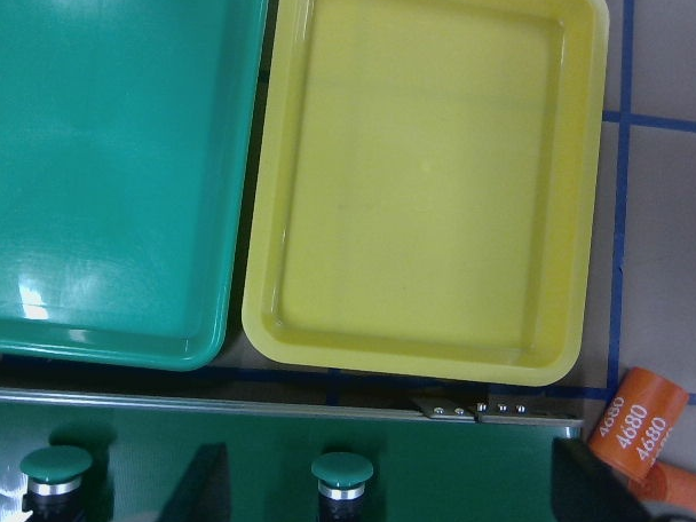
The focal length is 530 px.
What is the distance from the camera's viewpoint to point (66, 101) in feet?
1.32

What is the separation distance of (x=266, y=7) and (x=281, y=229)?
0.552 ft

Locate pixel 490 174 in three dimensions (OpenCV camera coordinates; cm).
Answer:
(11.8, -7.2, 44.1)

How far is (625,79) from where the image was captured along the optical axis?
458mm

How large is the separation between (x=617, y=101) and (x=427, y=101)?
0.550 ft

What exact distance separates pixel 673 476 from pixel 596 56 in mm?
344

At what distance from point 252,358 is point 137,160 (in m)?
0.18

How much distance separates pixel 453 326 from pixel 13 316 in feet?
1.11

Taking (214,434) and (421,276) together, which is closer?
(214,434)

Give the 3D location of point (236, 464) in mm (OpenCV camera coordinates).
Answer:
(-73, 133, 348)

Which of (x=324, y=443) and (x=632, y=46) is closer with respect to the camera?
(x=324, y=443)

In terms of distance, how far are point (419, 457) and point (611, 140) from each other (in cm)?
31.0

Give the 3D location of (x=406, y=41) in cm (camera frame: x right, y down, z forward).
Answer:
(4.8, -18.0, 43.6)

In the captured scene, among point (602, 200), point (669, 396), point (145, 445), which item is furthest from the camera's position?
point (602, 200)

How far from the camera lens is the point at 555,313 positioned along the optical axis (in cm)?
42.8

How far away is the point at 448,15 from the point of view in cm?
44.0

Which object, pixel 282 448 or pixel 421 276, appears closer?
pixel 282 448

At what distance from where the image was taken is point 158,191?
0.41m

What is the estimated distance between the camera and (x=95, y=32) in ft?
1.34

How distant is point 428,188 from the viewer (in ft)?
1.43

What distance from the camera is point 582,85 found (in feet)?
1.42

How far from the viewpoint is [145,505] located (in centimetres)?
34.3

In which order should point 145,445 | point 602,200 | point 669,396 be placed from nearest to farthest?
point 145,445, point 669,396, point 602,200
